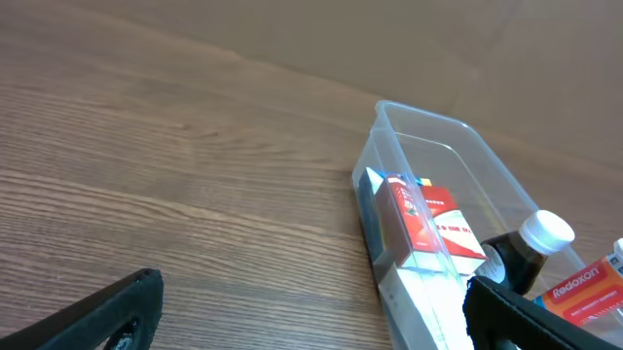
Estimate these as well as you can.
Are the gripper fingertips closer than 40 cm to the white round cap located at x=546, y=231?
Options: No | Yes
Yes
